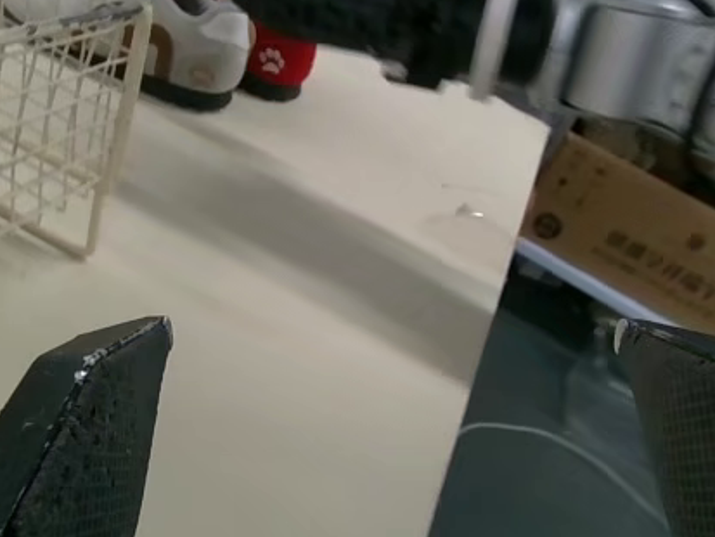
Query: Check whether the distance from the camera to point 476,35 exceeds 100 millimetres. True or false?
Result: True
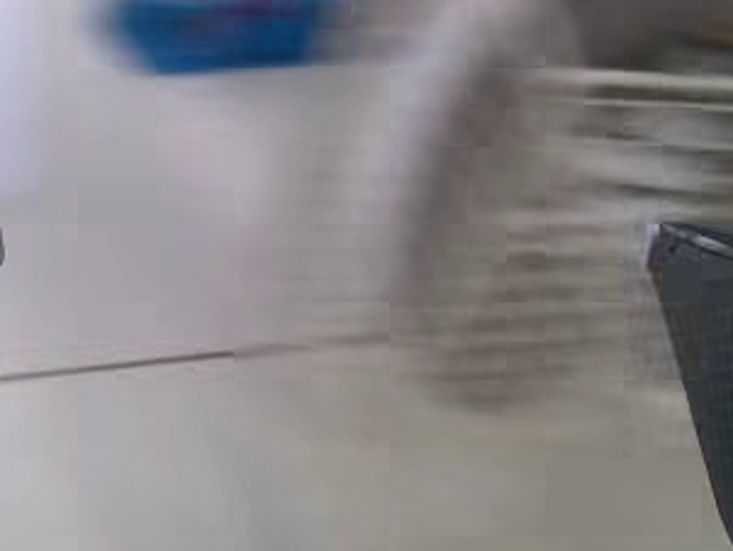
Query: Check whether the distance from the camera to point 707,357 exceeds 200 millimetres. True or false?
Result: False
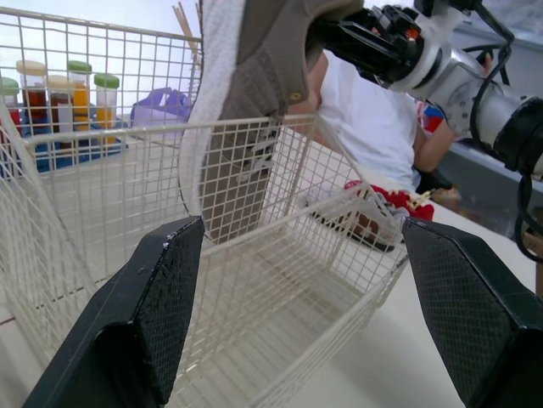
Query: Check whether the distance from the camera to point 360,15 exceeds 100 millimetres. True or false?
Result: True
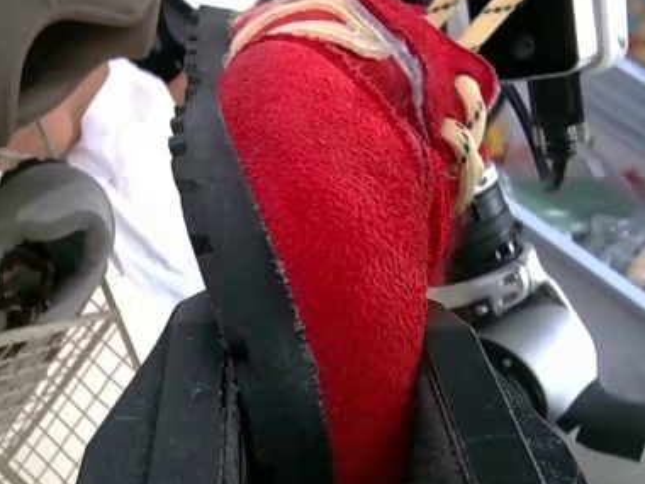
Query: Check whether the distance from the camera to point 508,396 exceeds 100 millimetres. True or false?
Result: False
